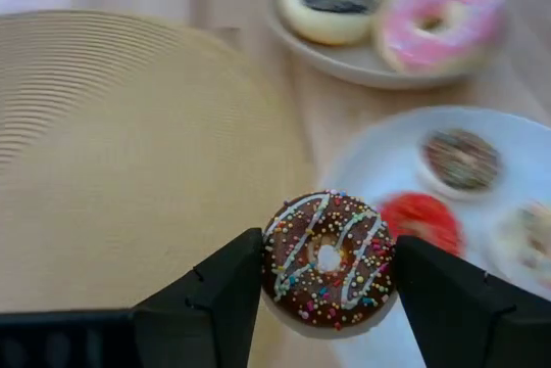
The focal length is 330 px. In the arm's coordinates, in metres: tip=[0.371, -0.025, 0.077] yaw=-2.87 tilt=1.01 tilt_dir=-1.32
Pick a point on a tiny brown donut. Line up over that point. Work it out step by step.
Tiny brown donut: at (328, 259)
Where the gripper would land: (332, 244)
Offset right in the image ≈ -0.002 m
Offset up in the image ≈ -0.007 m
Image right, in the arm's axes = (cos(yaw), sin(yaw)) = (cos(-2.87), sin(-2.87)) = (-0.963, -0.268)
Image up, in the arm's axes = (-sin(yaw), cos(yaw)) = (0.268, -0.963)
Move = offset right * image right + offset up * image up = -0.002 * (-0.963, -0.268) + (-0.007) * (0.268, -0.963) = (0.000, 0.007) m
Goal = tip + move = (0.371, -0.025) + (0.000, 0.007) = (0.371, -0.018) m
Distance to move = sqrt(0.000^2 + 0.007^2) = 0.007 m
Lined up before the move (within 0.02 m)? 0.007 < 0.02, so yes
